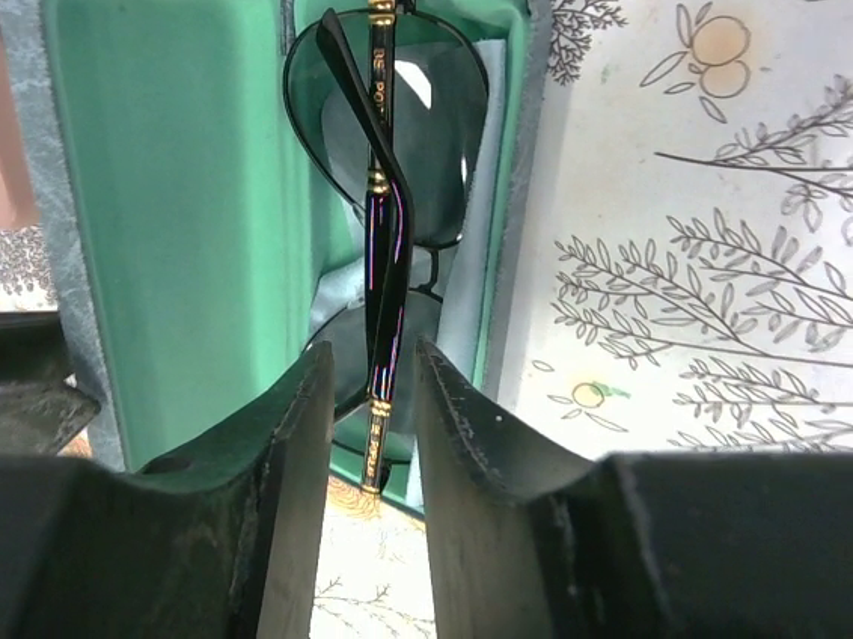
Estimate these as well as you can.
**Quick one: lateral offset from the jaws to the case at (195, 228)?**
1.8 inches to the left to line up with the case.

**how far is the case in front of gripper along the direction its pointing**
1.1 inches in the pointing direction.

